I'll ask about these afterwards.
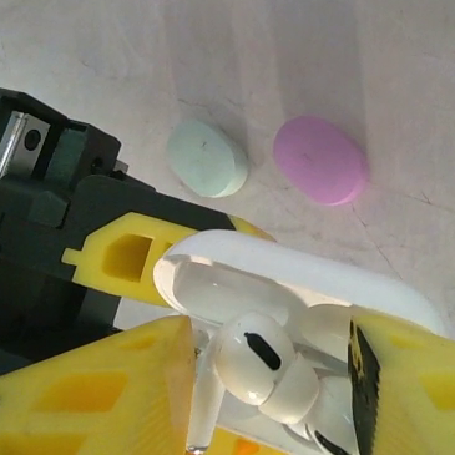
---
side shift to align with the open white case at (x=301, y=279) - 7 mm right
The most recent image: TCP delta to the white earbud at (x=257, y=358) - 2 mm left / 9 mm down / 4 mm forward
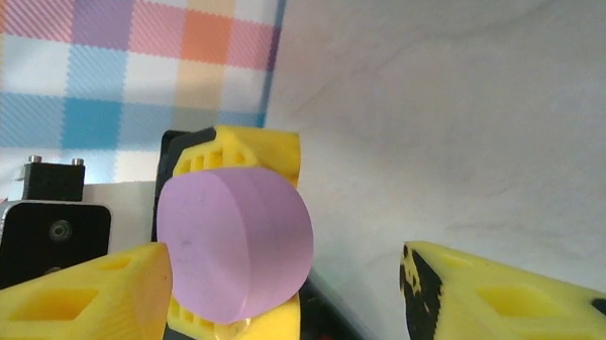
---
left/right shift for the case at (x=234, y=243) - 12 mm left
